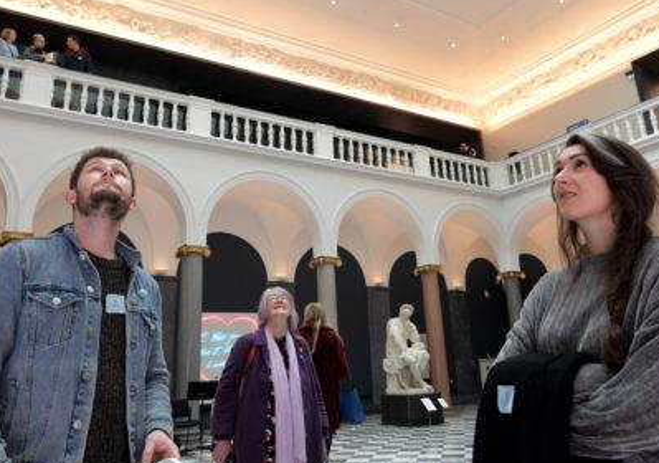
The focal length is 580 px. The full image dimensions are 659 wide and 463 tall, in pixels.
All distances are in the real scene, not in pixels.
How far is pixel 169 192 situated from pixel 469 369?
969 centimetres

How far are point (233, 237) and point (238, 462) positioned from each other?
1079cm

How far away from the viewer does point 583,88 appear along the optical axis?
15.6 m

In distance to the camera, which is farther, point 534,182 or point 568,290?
point 534,182

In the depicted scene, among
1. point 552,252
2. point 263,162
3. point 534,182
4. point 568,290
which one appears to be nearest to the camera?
point 568,290

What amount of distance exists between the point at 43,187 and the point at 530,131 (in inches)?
527

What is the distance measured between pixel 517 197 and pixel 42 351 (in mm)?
14161

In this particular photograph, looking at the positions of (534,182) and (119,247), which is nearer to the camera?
(119,247)

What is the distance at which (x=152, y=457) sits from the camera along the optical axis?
5.70ft

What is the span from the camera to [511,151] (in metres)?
17.7

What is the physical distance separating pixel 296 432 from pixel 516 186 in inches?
483

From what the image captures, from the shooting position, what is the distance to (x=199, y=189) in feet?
35.4

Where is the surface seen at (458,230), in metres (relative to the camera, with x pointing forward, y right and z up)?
(16.71, 3.77, 0.08)

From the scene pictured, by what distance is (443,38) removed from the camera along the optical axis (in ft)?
51.0

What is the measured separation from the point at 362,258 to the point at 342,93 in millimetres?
4672

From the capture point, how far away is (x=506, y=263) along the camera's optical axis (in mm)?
14541

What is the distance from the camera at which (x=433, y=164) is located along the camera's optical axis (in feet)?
47.1

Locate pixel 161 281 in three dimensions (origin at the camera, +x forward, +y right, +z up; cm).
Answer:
(1221, -348, -100)

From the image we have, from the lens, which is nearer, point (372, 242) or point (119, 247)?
point (119, 247)

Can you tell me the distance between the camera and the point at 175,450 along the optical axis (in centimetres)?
173

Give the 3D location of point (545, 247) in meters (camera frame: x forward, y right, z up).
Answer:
(16.81, 6.36, -0.41)

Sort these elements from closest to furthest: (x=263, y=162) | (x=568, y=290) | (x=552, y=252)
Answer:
(x=568, y=290), (x=263, y=162), (x=552, y=252)

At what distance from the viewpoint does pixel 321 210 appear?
12.1 metres
